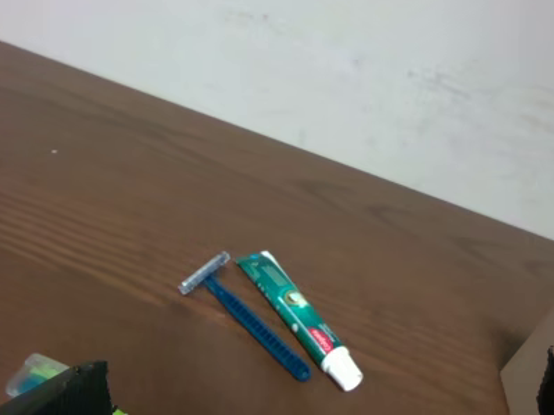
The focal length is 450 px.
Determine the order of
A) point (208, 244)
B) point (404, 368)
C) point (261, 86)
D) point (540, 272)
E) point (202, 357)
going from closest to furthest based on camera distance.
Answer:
point (202, 357) < point (404, 368) < point (208, 244) < point (540, 272) < point (261, 86)

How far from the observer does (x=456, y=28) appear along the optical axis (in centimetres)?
51.4

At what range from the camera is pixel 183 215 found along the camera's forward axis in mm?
425

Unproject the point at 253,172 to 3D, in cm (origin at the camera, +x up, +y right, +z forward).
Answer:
(4.0, -2.6, 52.9)

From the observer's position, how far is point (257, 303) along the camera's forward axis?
349 millimetres

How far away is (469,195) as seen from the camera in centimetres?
60.7

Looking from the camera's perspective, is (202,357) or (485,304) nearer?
(202,357)

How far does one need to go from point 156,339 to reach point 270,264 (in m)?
0.112

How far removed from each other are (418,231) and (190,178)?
0.266 m

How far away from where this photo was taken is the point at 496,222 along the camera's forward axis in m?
0.603

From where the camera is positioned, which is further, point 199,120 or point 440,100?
point 199,120

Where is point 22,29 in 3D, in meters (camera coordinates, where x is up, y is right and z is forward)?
(0.235, -0.335, 0.634)

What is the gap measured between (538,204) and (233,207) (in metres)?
0.424

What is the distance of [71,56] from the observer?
2.085 feet

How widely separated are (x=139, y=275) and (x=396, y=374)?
0.674ft

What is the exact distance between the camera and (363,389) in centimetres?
30.6

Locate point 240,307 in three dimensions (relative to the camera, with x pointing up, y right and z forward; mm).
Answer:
(-73, -26, 332)

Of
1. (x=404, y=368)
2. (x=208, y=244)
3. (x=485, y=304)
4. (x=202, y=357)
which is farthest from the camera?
(x=485, y=304)

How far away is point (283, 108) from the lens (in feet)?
1.989

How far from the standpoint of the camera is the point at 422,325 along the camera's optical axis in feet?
1.245

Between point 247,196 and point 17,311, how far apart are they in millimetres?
245

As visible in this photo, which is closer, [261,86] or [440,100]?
[440,100]

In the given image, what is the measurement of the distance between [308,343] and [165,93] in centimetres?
44.1
